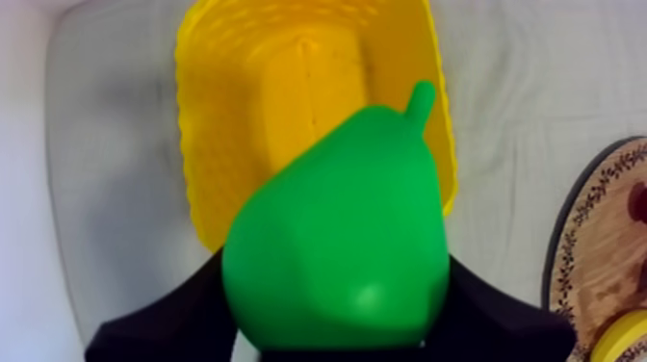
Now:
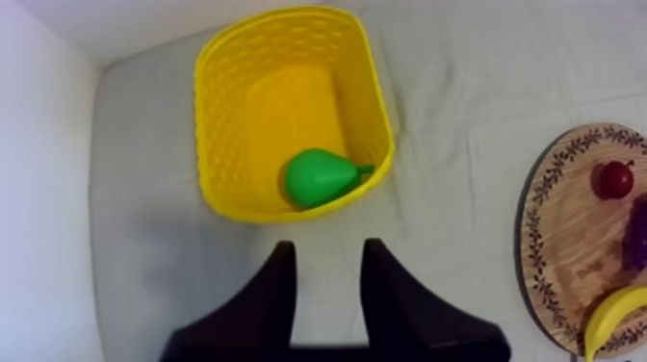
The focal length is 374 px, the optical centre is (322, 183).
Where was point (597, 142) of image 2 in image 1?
[643, 159]
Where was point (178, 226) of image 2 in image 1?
[159, 227]
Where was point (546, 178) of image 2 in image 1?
[590, 197]
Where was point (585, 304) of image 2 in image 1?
[597, 325]
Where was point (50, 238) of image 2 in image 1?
[9, 250]
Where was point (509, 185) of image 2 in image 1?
[551, 199]
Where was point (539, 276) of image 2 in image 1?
[563, 300]
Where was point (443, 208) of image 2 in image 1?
[479, 222]
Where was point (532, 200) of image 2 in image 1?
[573, 221]
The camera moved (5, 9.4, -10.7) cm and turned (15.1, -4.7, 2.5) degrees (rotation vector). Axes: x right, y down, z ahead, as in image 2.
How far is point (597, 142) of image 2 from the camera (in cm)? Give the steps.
Same point in image 1: (643, 159)
Lens distortion: too large to triangulate
Depth by eye ≈ 41.0 cm
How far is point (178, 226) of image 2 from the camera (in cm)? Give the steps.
Same point in image 1: (159, 227)
Lens distortion: too large to triangulate
Depth by eye ≈ 46.6 cm
